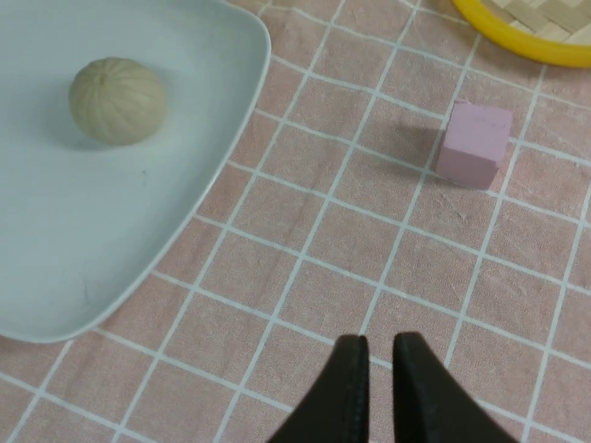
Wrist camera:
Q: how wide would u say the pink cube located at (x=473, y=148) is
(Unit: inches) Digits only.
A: 1.3
